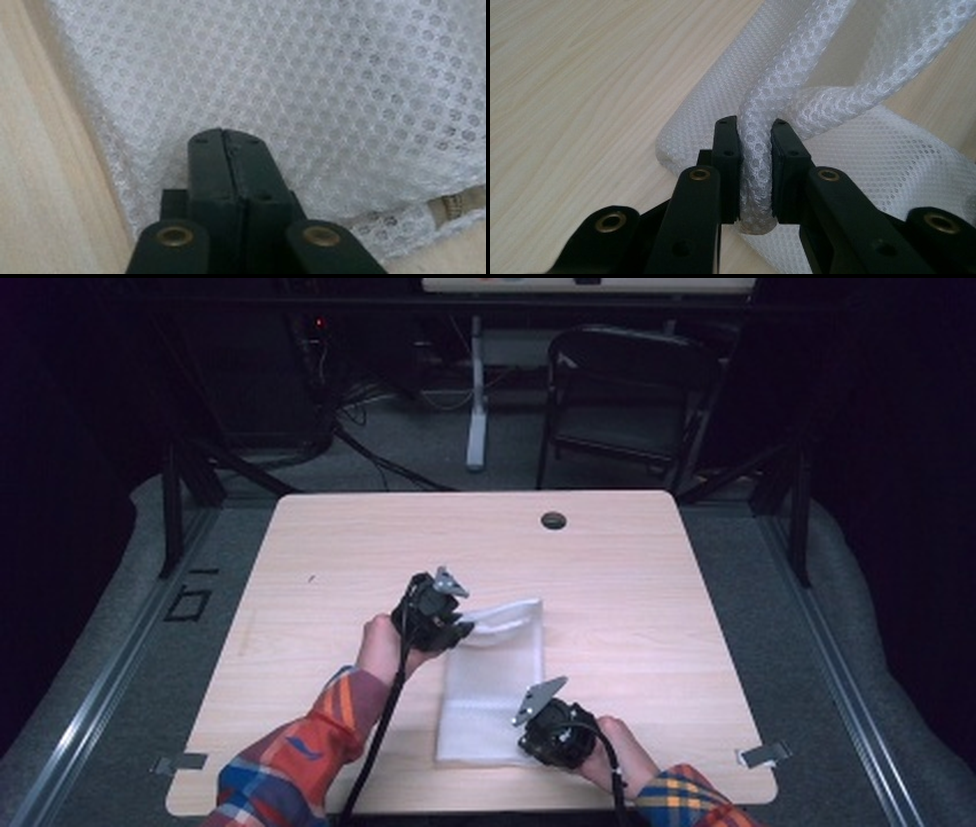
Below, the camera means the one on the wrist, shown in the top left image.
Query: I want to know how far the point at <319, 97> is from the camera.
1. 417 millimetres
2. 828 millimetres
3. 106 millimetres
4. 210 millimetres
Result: 3
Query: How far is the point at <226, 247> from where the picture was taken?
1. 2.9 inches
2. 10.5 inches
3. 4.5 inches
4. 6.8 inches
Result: 1
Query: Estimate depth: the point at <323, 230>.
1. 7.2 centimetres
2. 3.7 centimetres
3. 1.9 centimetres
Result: 1
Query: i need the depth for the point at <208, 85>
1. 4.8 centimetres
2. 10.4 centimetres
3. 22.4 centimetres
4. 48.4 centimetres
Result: 2
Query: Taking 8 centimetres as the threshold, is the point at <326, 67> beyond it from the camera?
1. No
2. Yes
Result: 2
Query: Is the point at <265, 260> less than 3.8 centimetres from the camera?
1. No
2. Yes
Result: 1
